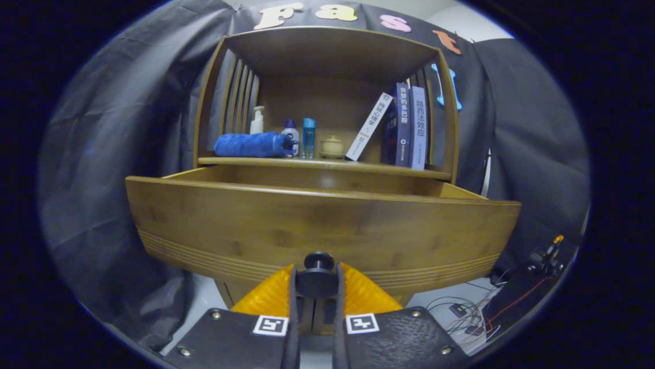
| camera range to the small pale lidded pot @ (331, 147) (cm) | 57.0 |
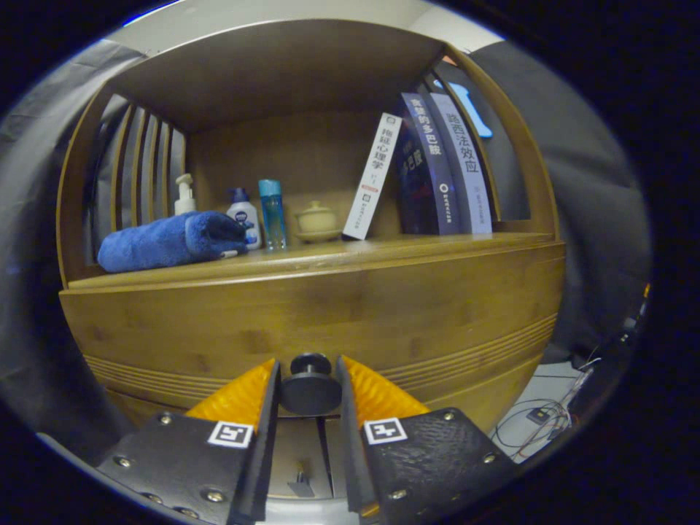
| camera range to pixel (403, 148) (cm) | 36.5 |
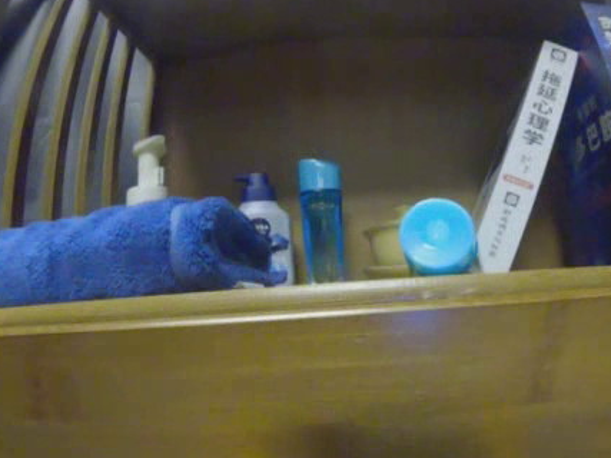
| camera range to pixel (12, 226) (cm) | 29.1 |
